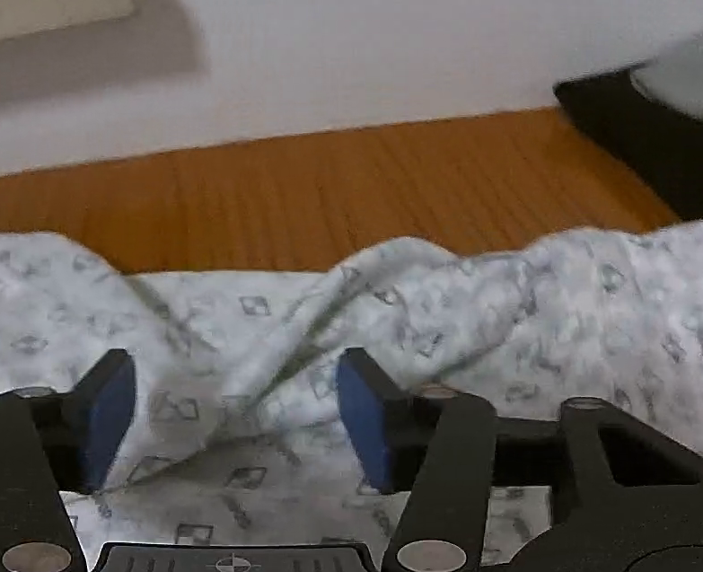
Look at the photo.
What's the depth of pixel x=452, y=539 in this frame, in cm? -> 6.8
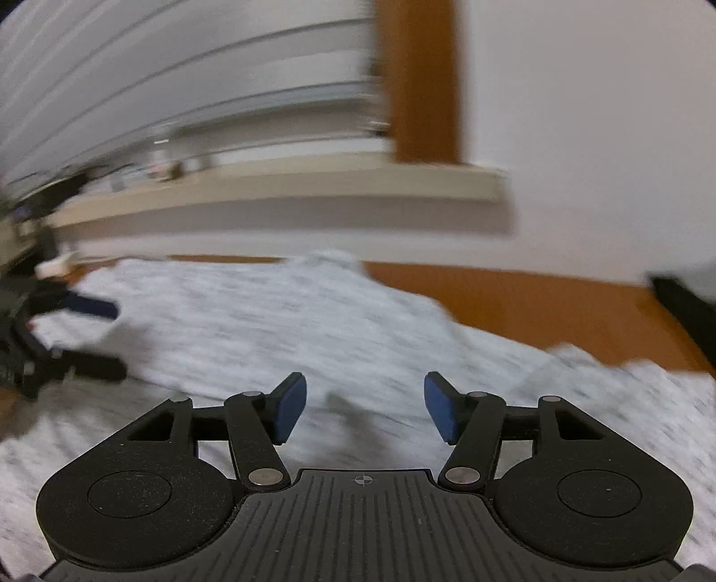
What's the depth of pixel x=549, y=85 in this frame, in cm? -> 24.4
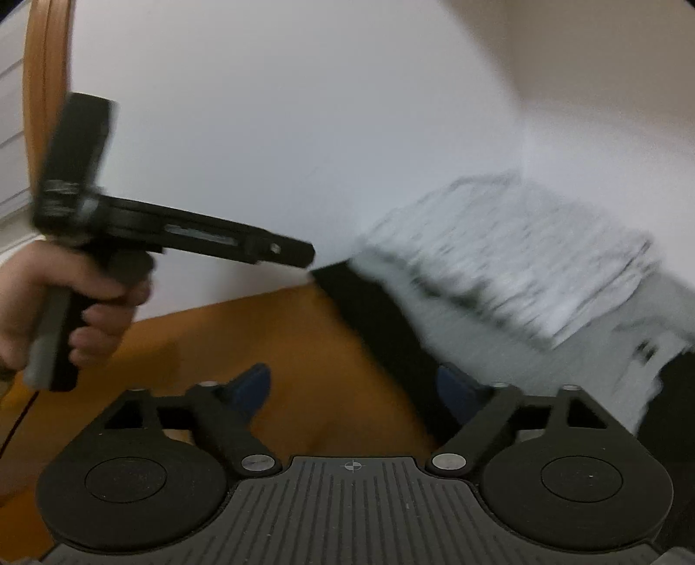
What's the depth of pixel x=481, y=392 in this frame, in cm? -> 9.7
